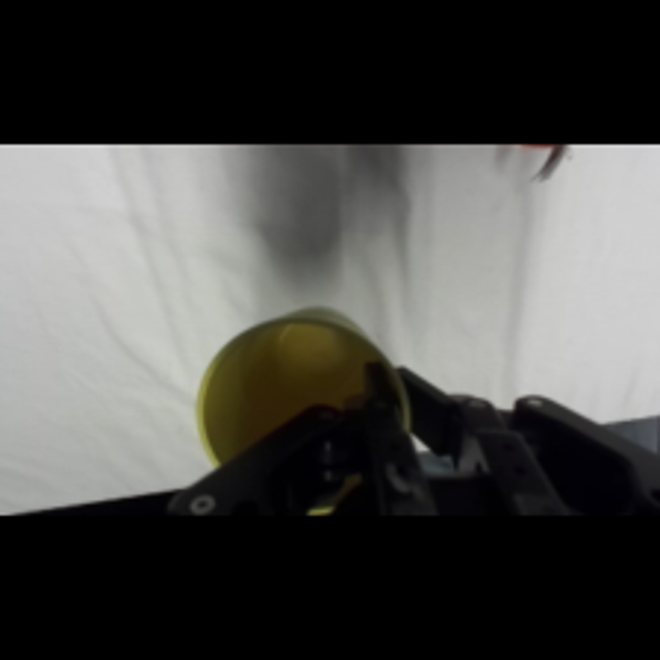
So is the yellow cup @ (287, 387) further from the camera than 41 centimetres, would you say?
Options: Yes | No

No

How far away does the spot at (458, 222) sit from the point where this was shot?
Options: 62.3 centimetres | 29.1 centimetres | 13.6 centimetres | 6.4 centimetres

29.1 centimetres

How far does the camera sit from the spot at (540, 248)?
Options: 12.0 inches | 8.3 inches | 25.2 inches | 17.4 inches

12.0 inches

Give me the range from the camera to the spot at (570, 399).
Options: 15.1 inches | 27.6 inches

15.1 inches

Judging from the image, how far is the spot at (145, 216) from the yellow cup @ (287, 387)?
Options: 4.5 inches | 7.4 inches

7.4 inches

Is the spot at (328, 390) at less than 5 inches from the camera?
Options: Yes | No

No

